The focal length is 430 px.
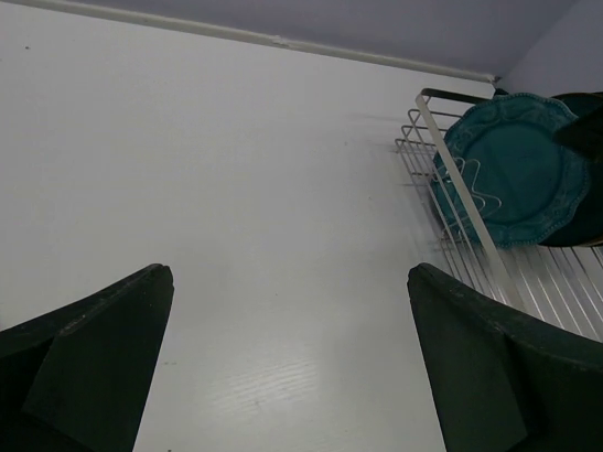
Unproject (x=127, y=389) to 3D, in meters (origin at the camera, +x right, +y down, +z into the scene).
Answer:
(-0.046, 0.043, 0.114)

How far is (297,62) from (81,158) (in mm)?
369

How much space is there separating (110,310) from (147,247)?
1.084 feet

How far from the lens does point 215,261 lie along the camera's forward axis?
441mm

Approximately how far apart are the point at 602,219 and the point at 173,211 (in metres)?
0.526

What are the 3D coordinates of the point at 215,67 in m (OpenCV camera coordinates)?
(-0.118, -0.217, 0.590)

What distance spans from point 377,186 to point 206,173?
0.238 metres

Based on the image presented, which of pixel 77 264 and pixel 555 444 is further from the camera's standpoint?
pixel 77 264

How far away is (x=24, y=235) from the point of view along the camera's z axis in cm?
37.9

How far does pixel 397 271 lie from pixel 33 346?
0.485 meters

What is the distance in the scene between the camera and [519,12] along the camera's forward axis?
799 millimetres

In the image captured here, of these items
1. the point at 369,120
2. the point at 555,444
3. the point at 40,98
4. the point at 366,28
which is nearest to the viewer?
the point at 555,444

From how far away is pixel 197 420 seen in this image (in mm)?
360

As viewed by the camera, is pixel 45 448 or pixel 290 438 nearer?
pixel 45 448

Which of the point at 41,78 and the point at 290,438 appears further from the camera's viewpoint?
the point at 41,78

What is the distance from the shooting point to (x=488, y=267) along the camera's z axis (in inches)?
23.69

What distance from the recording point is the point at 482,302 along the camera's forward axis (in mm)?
102

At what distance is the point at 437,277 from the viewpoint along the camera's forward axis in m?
0.123

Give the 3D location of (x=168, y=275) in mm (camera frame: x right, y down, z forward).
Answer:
(-46, 17, 148)

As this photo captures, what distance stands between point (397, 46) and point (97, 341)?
2.680 feet

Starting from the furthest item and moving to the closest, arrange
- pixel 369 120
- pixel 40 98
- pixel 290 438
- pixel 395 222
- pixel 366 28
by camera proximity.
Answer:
pixel 366 28 > pixel 369 120 > pixel 395 222 > pixel 40 98 > pixel 290 438

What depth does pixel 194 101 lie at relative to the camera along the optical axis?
1.777ft

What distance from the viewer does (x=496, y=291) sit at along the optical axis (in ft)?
1.916
